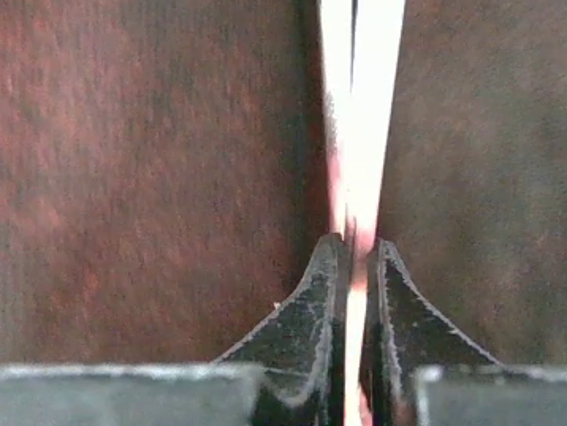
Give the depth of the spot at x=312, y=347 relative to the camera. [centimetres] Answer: That's 8.6 centimetres.
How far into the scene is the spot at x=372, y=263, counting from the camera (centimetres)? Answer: Somewhere near 13.1 centimetres.
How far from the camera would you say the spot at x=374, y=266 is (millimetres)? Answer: 130 millimetres from the camera.
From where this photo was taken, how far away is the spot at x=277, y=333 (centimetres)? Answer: Estimated at 9.2 centimetres.
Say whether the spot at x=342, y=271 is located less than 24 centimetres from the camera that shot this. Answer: yes
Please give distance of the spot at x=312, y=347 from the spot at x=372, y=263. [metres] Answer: 0.048 metres or so.
